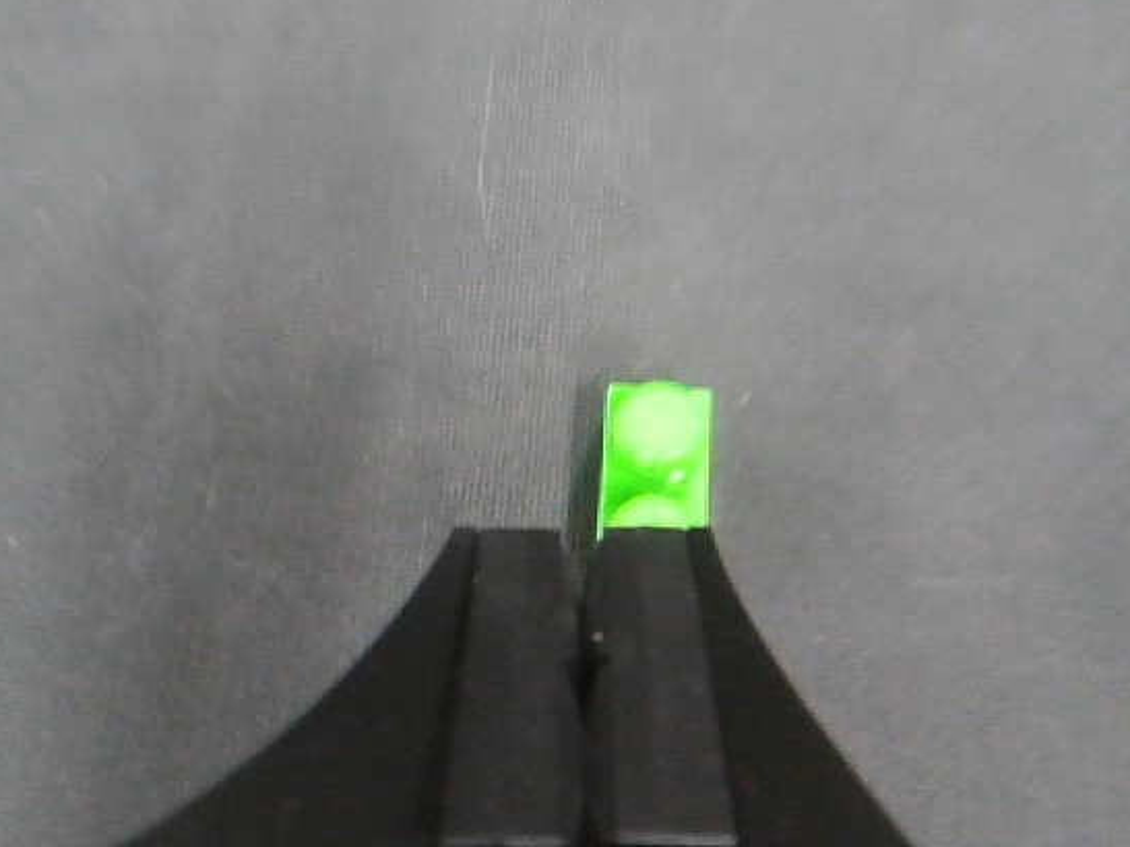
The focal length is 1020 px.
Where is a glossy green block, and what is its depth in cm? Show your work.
Position in the image: (657, 422)
Opposite edges: (604, 458), (709, 463)
Span in pixels = √((709 - 604)² + (463 - 458)²) = 105 px
Actual span ≈ 3.0 cm
Distance = focal length · actual span / span in pixels = 1020 · 3.0 / 105 = 29.1 cm
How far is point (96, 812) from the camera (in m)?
0.30
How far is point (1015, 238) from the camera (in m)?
0.35
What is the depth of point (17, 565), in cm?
31.9
